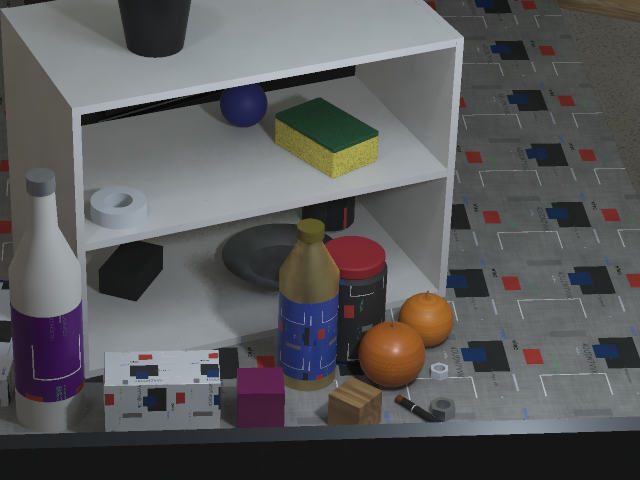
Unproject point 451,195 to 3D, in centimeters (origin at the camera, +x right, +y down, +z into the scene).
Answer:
(15.4, -5.2, 249.4)

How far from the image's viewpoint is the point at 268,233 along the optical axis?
2.640 meters

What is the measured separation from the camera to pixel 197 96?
2765mm

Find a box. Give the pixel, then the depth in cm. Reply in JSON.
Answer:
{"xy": [161, 390], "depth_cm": 227.4}

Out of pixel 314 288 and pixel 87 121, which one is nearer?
pixel 314 288

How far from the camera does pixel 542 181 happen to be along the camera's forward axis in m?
2.811

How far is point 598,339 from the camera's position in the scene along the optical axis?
2502 millimetres

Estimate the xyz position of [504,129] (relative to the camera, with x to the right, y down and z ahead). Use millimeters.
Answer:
(253, -152, 2928)

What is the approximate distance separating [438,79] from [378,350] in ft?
1.064

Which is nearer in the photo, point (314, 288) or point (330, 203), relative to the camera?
point (314, 288)

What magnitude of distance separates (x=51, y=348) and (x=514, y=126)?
0.913 m

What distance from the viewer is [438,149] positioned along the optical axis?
248.4cm

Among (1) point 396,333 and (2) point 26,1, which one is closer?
(1) point 396,333

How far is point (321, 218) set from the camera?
265.2cm

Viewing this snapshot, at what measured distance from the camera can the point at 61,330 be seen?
2255 millimetres

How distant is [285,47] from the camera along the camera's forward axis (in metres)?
2.354

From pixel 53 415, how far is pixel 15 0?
1086 mm

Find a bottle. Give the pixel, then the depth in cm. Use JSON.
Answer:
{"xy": [46, 316], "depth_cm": 224.0}

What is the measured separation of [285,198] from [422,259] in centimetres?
25.3
